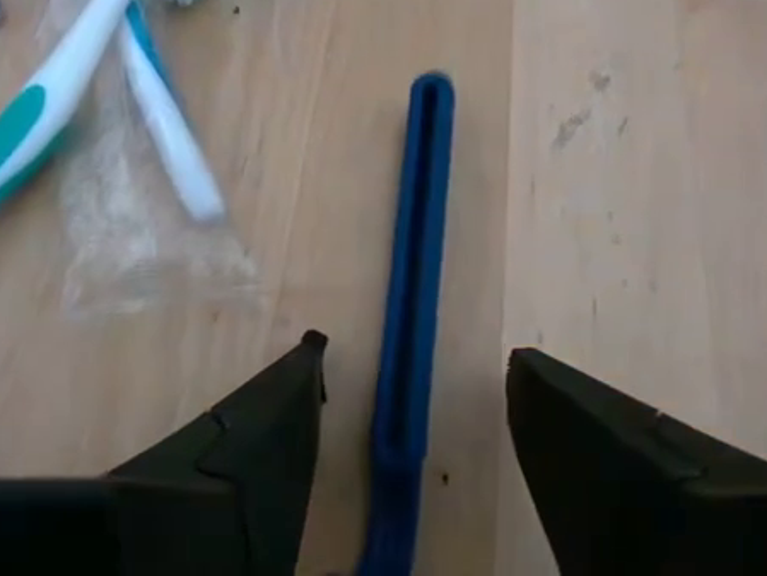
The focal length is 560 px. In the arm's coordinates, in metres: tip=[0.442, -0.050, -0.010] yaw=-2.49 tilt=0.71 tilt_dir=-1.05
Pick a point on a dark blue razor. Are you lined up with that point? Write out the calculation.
Dark blue razor: pixel (417, 253)
Where the gripper would land if lowered straight down: (409, 365)
Error right in the picture ≈ -0.001 m
Error up in the picture ≈ 0.016 m
Picture right, in the arm's axes = (cos(yaw), sin(yaw)) = (cos(-2.49), sin(-2.49)) = (-0.795, -0.606)
Picture up, in the arm's axes = (-sin(yaw), cos(yaw)) = (0.606, -0.795)
Move = error right × picture right + error up × picture up = -0.001 × (-0.795, -0.606) + 0.016 × (0.606, -0.795) = (0.010, -0.012) m
New position = tip + move = (0.442, -0.050) + (0.010, -0.012) = (0.452, -0.062) m
Length of the move = √(0.010² + (-0.012)²) = 0.016 m
Lined up (within 0.02 m)? 0.016 < 0.02, so yes
